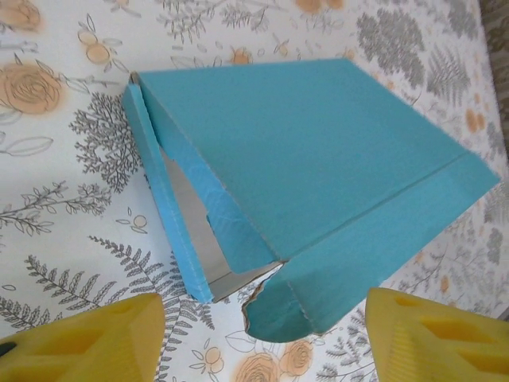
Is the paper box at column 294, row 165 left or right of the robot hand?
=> Right
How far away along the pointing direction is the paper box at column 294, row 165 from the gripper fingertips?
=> 75 millimeters
